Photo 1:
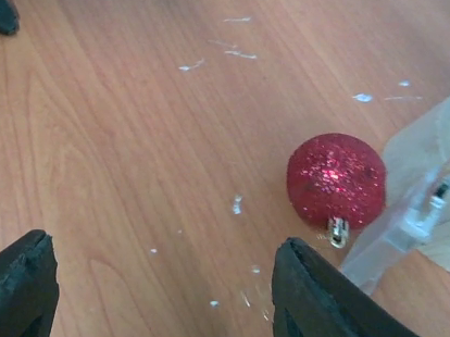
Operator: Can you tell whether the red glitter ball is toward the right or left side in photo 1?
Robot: right
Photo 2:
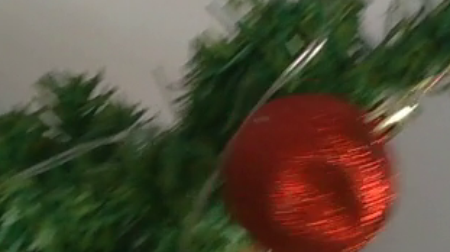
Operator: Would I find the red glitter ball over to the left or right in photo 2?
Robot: right
